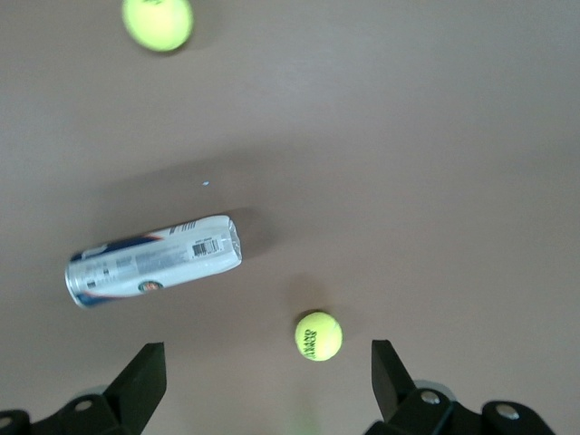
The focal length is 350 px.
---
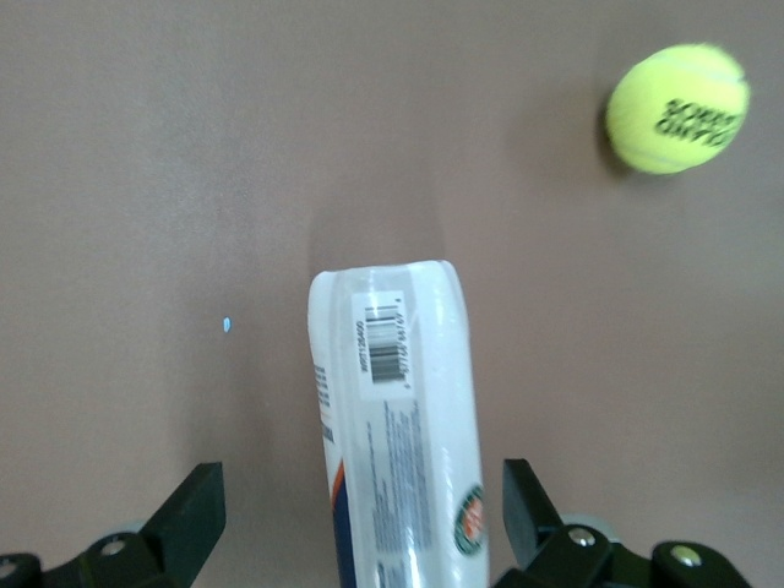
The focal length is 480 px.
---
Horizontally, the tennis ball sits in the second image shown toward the right.
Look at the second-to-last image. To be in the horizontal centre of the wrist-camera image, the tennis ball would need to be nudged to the right.
